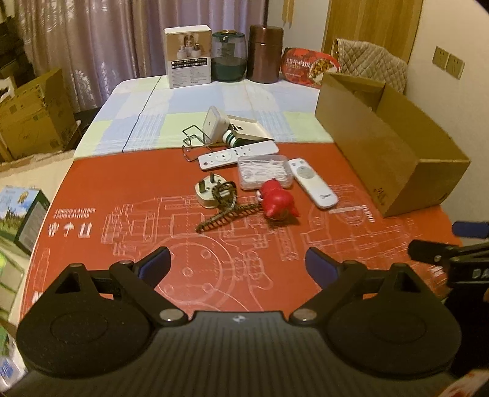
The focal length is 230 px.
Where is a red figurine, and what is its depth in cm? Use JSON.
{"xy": [277, 202], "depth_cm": 30.5}
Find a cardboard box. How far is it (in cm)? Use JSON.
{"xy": [406, 162], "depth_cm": 26.8}
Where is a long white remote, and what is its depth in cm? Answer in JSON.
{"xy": [311, 182], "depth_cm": 36.8}
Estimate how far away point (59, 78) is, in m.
0.796
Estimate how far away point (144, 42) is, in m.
1.133
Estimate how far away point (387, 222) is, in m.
0.333
